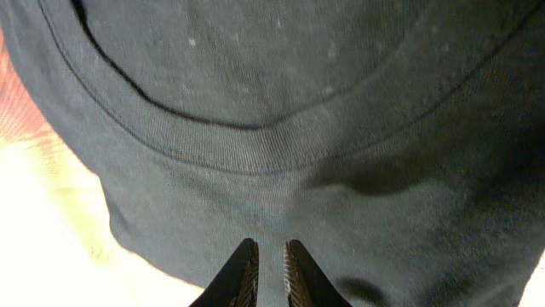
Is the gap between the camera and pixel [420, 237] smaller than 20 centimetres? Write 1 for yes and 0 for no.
1
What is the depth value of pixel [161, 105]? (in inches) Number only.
7.2
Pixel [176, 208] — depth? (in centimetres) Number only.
21.2
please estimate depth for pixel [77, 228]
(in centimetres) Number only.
39.4
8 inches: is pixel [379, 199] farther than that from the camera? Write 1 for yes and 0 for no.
0
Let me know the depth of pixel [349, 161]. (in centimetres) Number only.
13.0
